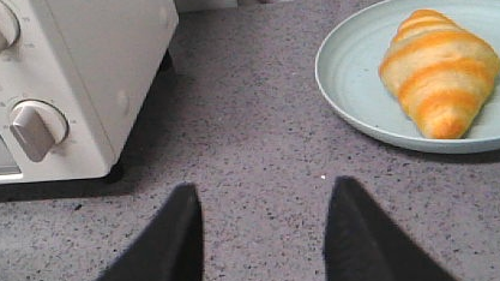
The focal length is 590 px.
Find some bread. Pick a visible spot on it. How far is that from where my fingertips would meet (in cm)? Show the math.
Where the fingertips would meet: pixel (271, 224), depth ≈ 11.7 cm
Bread: pixel (440, 70), depth ≈ 40.5 cm
Forward = object depth - fingertip depth = 40.5 - 11.7 = 28.8 cm
Right of the fingertips ≈ 11.8 cm
Down from the fingertips ≈ -2.8 cm
Straight-line distance = √(forward² + right² + down²) = √(28.8² + 11.8² + (-2.8)²) = 31.2 cm
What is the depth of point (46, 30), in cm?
34.2
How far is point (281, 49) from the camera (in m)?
0.546
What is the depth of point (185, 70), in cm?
54.8
